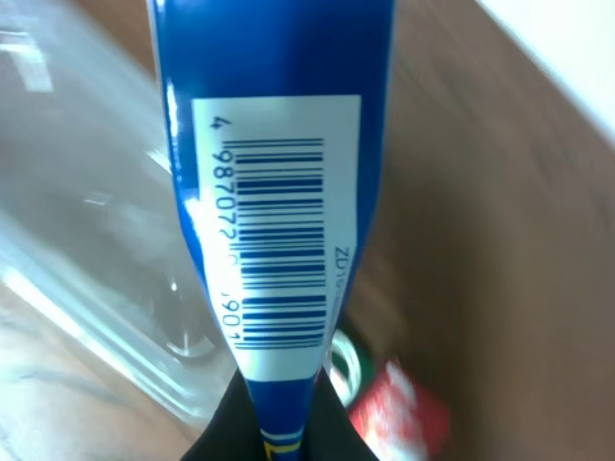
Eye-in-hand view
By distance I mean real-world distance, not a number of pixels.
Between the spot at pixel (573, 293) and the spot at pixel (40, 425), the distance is 0.500 meters.
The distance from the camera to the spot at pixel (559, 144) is 0.473 meters.
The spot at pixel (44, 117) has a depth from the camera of 0.309 meters.
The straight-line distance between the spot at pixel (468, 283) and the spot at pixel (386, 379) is 0.135 meters.
